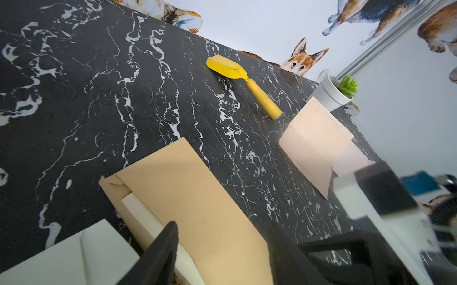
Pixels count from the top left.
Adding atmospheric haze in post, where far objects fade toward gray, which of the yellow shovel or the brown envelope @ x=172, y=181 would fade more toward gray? the yellow shovel
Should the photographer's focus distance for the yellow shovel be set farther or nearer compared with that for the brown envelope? farther
